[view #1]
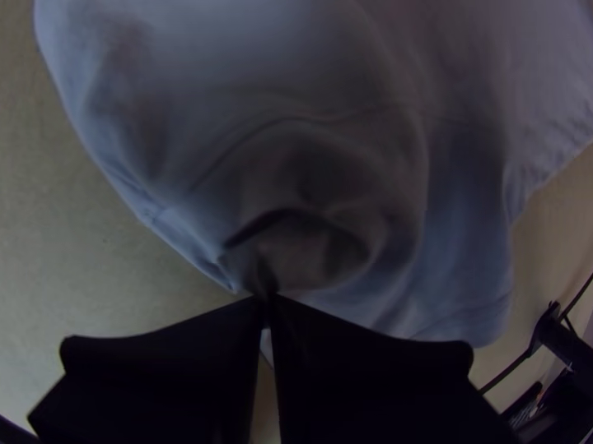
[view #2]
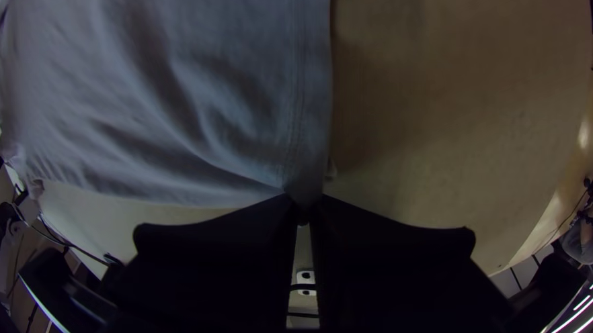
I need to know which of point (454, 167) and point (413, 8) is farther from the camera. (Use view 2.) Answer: point (454, 167)
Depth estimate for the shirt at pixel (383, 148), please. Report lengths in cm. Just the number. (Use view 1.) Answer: 10.9
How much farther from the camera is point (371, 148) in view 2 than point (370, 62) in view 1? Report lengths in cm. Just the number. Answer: 2.4
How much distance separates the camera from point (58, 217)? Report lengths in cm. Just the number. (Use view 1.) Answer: 9.1
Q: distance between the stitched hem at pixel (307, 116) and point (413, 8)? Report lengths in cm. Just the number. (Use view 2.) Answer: 7.5
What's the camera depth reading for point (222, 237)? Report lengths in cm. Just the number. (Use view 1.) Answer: 10.1
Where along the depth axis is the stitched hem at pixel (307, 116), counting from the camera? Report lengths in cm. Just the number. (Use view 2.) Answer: 10.2
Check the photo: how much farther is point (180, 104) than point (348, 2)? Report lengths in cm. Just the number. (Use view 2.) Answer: 2.1
